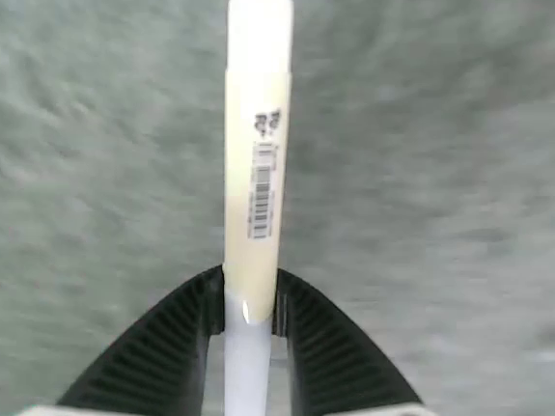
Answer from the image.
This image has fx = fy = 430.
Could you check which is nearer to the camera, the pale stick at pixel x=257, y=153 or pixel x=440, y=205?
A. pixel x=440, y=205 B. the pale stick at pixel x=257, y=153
B.
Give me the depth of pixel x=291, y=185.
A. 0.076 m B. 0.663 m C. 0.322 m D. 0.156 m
D.
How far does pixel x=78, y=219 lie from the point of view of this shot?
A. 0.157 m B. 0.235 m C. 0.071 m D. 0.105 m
A.
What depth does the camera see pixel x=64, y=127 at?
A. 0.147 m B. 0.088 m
A.
